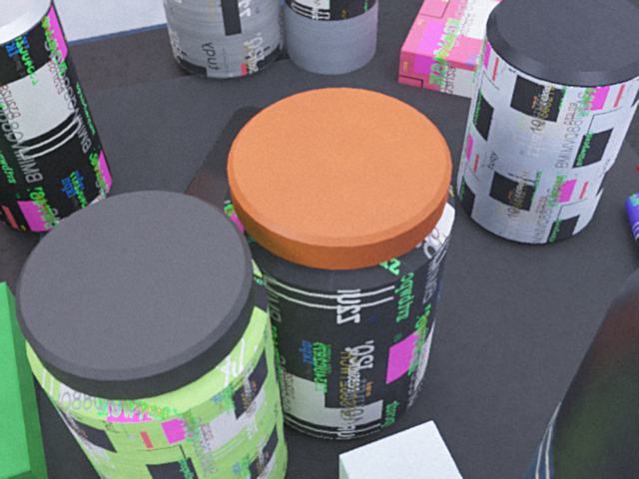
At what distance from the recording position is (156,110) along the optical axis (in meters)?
0.455

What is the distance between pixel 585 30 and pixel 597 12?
16 millimetres

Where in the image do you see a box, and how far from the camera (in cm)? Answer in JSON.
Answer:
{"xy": [445, 46], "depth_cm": 44.9}

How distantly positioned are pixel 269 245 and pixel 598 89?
16.2cm

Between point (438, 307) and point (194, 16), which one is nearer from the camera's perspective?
point (438, 307)

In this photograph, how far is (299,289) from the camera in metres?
0.230

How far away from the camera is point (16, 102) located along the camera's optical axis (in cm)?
32.6

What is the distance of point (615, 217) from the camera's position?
392mm

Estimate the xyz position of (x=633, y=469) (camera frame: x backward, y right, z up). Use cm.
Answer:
(-11.4, 4.9, -3.6)

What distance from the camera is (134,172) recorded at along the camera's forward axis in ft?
1.381

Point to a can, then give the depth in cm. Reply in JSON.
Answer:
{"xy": [548, 115], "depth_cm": 31.3}

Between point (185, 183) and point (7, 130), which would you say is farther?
point (185, 183)

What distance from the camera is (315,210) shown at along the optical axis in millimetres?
221

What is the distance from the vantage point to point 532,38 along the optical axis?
0.312m

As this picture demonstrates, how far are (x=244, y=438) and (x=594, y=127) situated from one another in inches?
7.87

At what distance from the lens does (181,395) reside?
19.8 centimetres

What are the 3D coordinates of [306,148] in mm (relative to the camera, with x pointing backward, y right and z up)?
(-238, -4, 30)

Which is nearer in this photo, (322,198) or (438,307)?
(322,198)

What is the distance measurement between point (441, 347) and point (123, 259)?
0.182 metres
